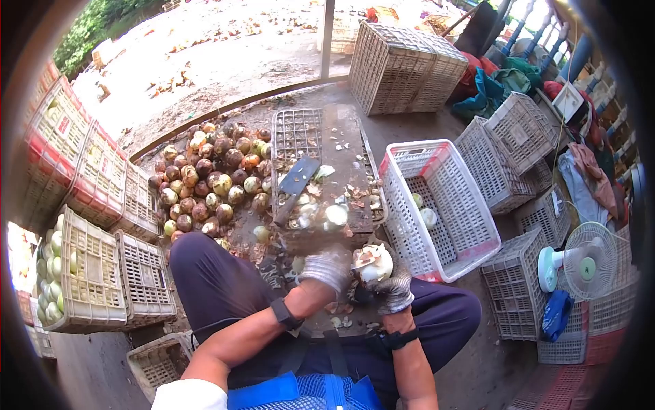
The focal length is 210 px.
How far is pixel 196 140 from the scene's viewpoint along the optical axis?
0.822 metres

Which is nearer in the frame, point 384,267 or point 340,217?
point 384,267

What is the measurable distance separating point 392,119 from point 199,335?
4.442ft

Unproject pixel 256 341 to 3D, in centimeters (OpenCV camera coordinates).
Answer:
(-11.8, 21.2, 29.8)

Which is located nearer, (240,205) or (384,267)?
(384,267)

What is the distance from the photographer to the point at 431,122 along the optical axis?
1.210 m

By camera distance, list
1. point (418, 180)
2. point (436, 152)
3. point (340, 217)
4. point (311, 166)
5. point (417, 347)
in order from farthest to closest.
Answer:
point (418, 180)
point (436, 152)
point (311, 166)
point (340, 217)
point (417, 347)

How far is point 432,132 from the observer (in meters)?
1.184

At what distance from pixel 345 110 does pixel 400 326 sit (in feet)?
2.432

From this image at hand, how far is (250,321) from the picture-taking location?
1.032 feet

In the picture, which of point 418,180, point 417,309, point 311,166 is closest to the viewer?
point 417,309

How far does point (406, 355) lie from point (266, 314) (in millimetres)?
275

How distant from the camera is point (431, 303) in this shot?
41.2 cm

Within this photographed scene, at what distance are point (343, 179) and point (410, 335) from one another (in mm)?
465

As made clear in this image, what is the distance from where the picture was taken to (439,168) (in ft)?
2.812

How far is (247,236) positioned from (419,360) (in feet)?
2.497

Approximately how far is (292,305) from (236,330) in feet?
0.364

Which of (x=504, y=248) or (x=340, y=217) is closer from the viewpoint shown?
(x=340, y=217)

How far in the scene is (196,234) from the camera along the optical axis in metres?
0.344

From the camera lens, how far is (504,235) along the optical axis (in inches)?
67.21

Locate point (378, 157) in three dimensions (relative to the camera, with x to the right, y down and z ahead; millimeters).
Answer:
(275, -306, 1042)

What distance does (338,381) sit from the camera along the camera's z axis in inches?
9.92

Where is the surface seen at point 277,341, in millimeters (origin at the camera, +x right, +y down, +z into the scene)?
(-108, 280, 401)
